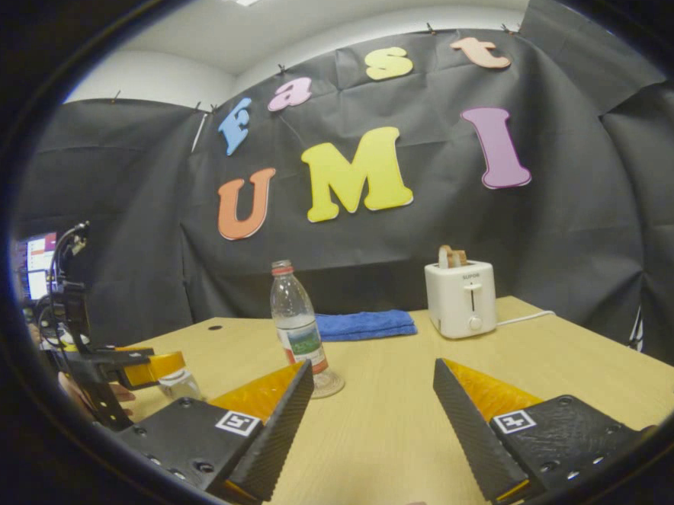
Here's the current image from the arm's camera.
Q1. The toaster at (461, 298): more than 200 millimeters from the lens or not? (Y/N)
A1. Y

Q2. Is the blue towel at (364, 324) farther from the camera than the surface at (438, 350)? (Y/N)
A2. Y

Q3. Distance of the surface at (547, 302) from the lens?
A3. ~50.5 centimeters

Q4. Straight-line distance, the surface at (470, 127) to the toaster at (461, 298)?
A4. ~62.2 centimeters

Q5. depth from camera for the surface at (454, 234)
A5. ~64.2 centimeters

